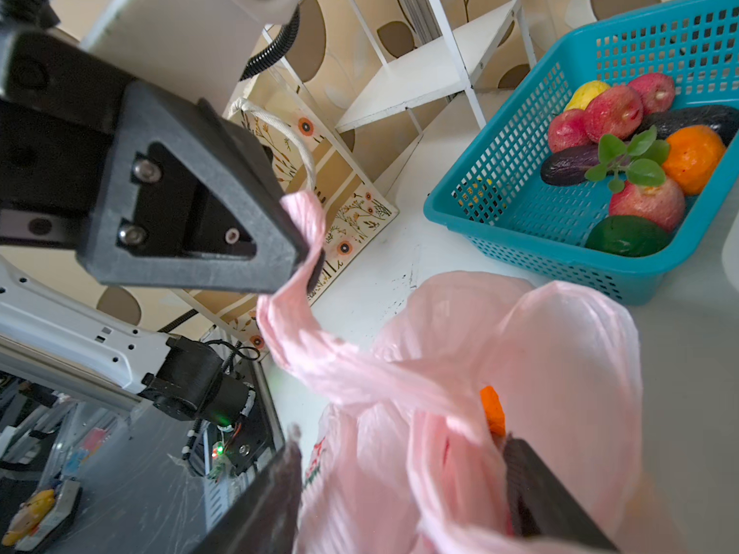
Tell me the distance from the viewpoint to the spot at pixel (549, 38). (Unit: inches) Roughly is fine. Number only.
21

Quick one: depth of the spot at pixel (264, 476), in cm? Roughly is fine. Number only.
8

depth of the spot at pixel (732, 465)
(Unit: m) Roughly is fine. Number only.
0.19

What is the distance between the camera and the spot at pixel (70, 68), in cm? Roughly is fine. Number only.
11

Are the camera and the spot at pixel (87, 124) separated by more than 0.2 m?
No

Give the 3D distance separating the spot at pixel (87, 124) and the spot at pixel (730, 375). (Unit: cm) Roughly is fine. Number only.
39

